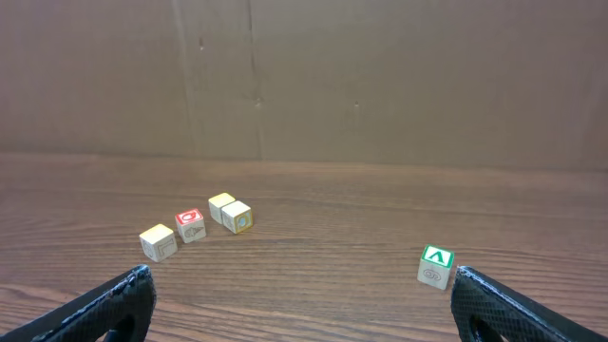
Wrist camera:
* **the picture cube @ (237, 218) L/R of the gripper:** left
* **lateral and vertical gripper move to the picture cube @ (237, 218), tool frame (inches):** left by 3.5; down by 6.4
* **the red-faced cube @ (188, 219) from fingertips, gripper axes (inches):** left by 5.9; down by 6.2; forward by 10.6
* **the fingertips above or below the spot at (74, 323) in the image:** above
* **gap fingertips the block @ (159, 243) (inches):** 13.0
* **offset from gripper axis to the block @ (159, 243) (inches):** left by 6.8; down by 6.5
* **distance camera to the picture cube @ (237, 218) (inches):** 16.4
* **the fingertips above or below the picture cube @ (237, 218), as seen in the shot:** below
